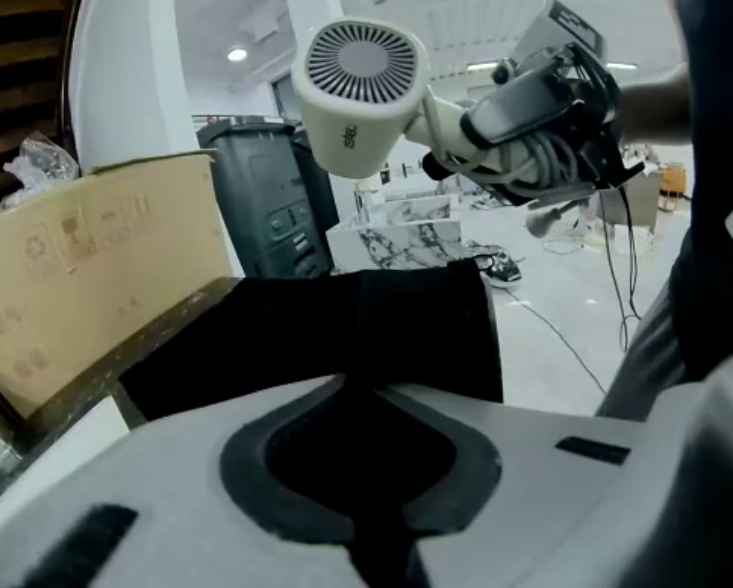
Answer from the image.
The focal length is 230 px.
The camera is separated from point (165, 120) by 38.4 cm.
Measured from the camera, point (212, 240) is 41.9 cm away.
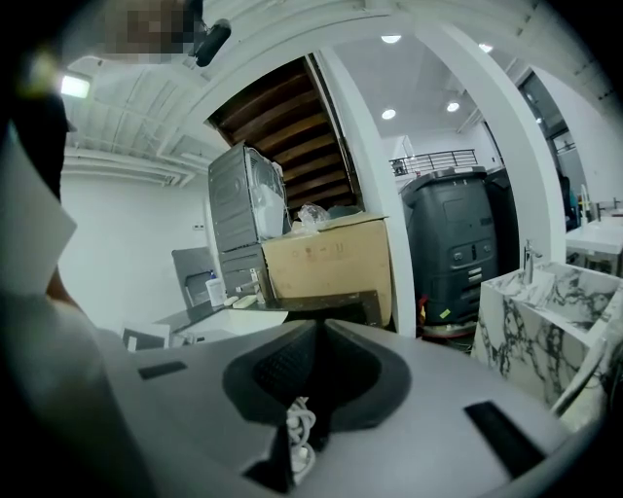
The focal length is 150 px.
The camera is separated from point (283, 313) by 52.2 cm.
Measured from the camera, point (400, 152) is 415.0 cm away.
